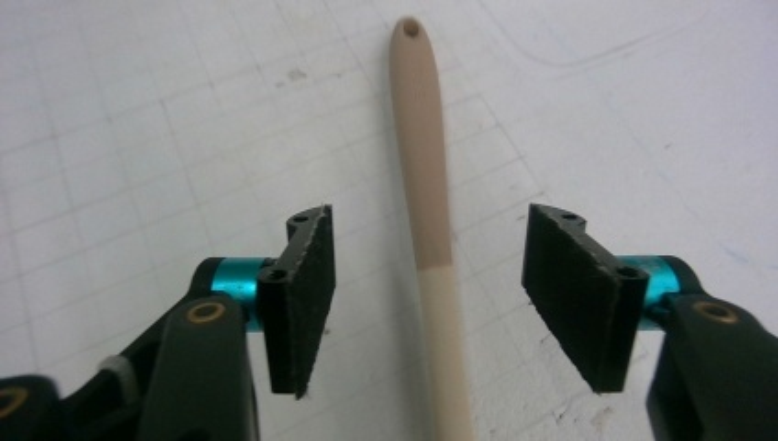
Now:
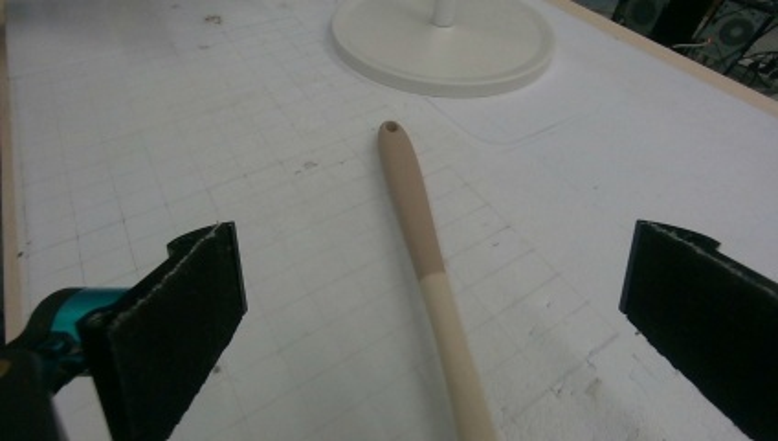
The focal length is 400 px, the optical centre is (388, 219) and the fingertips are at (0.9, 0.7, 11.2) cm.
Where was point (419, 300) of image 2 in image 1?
[415, 289]
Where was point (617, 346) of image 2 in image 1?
[638, 371]
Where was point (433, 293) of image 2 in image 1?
[433, 290]
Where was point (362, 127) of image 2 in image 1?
[371, 21]
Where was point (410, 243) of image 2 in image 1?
[412, 212]
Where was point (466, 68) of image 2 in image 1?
out of view
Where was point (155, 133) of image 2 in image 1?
[93, 5]
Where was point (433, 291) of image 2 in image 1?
[434, 288]
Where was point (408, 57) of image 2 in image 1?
out of view
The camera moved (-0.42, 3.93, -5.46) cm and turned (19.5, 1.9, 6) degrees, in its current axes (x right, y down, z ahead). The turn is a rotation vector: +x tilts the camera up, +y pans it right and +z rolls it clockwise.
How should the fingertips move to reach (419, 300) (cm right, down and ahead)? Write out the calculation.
Same point in image 1: (415, 289)
Lens distortion: small
Corrected for the turn = (415, 289) rotated by (-19.5, -1.9, -6) degrees = (420, 441)
Disparity in y = 441 - 300 = 141 px
Pixels from centre = 441 - 219 = 222 px
Depth = (focal length * move down - pixels from centre * move ahead) / disparity = (400 * 3.93 - 222 * (-5.46)) / 141 = (1572 - (-1212.12)) / 141 = 2784.12 / 141 = 19.7 cm
Right of the camera = (x - centre x) * depth / focal length = (419 - 388) * 19.7 / 400 = 1.5 cm
Down from the camera = (y - centre y) * depth / focal length = (300 - 219) * 19.7 / 400 = 4.0 cm
From the fingertips = (right, down, depth) - fingertips = (1.5, 4.0, 19.7) - (0.9, 0.7, 11.2) = (0.6, 3.3, 8.5) cm
Between the fingers? no
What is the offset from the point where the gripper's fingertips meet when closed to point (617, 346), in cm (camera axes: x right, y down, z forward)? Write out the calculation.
Same point in image 1: (638, 371)
Lens distortion: small
Corrected for the turn = (638, 371) rotated by (-19.5, -1.9, -6) degrees = (694, 517)
Disparity in y = 517 - 346 = 171 px
Pixels from centre = 517 - 219 = 298 px
Depth = (focal length * move down - pixels from centre * move ahead) / disparity = (400 * 3.93 - 298 * (-5.46)) / 171 = (1572 - (-1627.08)) / 171 = 3199.08 / 171 = 18.7 cm
Right of the camera = (x - centre x) * depth / focal length = (617 - 388) * 18.7 / 400 = 10.7 cm
Down from the camera = (y - centre y) * depth / focal length = (346 - 219) * 18.7 / 400 = 5.9 cm
From the fingertips = (right, down, depth) - fingertips = (10.7, 5.9, 18.7) - (0.9, 0.7, 11.2) = (9.8, 5.2, 7.5) cm
Between the fingers? no
